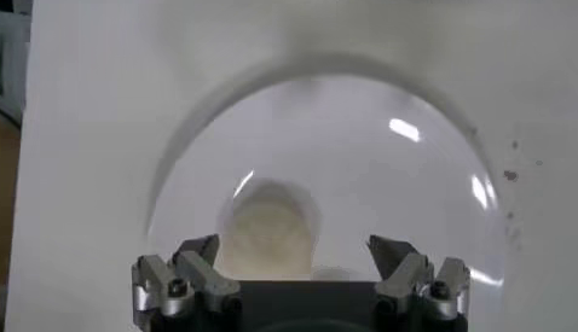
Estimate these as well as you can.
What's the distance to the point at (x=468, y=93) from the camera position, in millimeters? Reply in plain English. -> The camera sees the point at (x=468, y=93) at a depth of 353 millimetres.
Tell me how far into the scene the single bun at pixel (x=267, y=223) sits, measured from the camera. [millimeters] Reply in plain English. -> The single bun at pixel (x=267, y=223) has a depth from the camera of 335 millimetres.
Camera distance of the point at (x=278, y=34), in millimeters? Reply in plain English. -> From where the picture was taken, the point at (x=278, y=34) is about 327 millimetres away.
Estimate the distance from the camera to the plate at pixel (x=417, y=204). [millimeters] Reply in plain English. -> The plate at pixel (x=417, y=204) sits 347 millimetres from the camera.
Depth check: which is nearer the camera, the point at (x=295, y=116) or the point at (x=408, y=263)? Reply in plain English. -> Looking at the point at (x=295, y=116) and the point at (x=408, y=263), the camera sits closer to the point at (x=408, y=263).
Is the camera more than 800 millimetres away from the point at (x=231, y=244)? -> No.
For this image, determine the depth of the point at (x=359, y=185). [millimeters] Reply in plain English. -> The point at (x=359, y=185) lies at roughly 342 millimetres from the camera.
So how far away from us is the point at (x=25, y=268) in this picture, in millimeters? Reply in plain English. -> The point at (x=25, y=268) appears at a camera distance of 315 millimetres.
